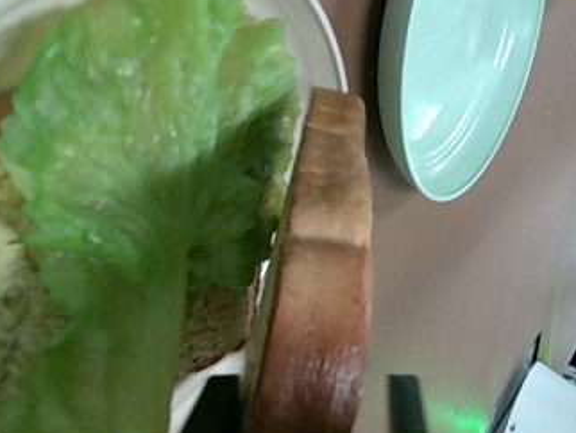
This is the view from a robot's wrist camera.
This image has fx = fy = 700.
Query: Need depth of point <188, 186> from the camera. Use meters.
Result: 0.186 m
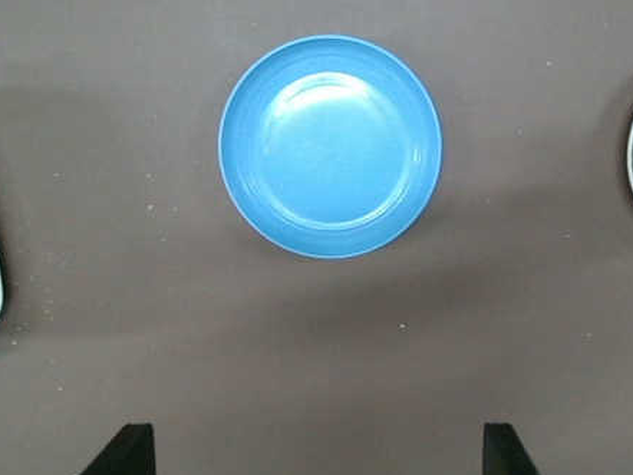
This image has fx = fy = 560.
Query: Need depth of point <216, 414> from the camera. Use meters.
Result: 0.588 m
